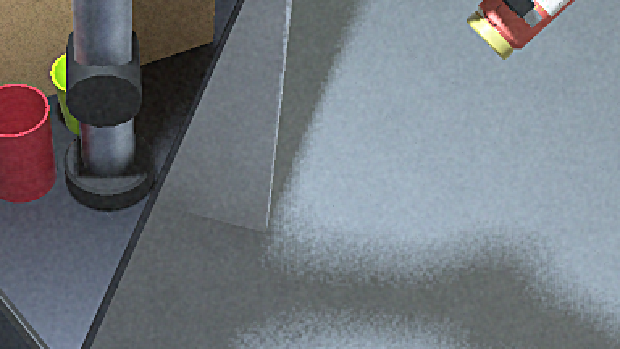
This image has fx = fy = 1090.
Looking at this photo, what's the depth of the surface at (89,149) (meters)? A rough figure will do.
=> Estimated at 1.2 m.
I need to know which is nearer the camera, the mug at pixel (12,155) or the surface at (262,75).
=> The mug at pixel (12,155) is nearer.
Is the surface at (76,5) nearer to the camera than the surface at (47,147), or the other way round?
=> The surface at (76,5) is closer.
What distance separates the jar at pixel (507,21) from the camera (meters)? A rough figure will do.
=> The camera is 1.1 m from the jar at pixel (507,21).
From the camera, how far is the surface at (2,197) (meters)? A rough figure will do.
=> Estimated at 1.2 m.
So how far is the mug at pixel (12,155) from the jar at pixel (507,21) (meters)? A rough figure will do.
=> Roughly 0.5 m in a straight line.
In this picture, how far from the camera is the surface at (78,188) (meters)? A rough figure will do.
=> I'd say 1.2 m.
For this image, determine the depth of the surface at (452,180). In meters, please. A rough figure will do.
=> 2.6 m, roughly.
